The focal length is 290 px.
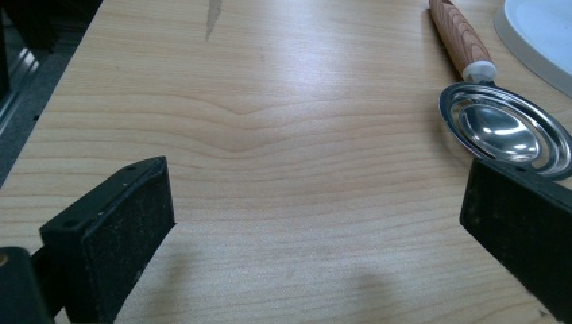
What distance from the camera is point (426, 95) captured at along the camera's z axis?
0.612 feet

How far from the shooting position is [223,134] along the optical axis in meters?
0.145

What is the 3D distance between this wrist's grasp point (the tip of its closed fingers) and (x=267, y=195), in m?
0.028

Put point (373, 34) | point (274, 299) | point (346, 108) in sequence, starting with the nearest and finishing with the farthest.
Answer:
point (274, 299), point (346, 108), point (373, 34)

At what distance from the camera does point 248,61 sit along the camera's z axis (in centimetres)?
18.2

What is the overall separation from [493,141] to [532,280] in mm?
105

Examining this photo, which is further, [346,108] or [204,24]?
[204,24]

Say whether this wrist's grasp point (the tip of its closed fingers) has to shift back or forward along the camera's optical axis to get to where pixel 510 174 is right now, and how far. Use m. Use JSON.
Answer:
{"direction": "back", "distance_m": 0.035}

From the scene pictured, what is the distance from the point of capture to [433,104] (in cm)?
18.2

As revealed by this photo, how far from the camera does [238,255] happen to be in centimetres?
11.1

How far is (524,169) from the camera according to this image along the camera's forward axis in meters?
0.080

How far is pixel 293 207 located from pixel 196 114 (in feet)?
0.231

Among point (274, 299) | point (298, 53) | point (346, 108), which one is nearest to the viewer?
point (274, 299)

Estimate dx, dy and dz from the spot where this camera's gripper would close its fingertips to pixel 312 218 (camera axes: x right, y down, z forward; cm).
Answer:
(0.1, 2.2, 1.3)

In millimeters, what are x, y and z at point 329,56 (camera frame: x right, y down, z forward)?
(30, -72, 198)

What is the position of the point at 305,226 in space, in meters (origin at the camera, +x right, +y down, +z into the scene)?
(0.008, 0.027, 0.122)

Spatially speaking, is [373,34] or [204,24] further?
[373,34]

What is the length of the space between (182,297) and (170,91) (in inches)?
4.19

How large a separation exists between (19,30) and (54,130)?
58.00 inches

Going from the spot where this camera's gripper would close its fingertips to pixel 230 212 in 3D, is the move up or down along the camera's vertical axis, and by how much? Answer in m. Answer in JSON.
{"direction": "down", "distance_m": 0.019}

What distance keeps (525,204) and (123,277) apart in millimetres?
97

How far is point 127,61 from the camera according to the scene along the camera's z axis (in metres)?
0.168

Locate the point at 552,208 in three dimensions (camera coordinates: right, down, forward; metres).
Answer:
(0.060, 0.010, 0.065)

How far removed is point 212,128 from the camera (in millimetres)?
146

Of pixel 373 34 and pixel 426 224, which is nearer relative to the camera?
pixel 426 224

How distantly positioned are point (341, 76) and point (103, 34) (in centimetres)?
15.1

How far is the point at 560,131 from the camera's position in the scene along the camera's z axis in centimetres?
16.1
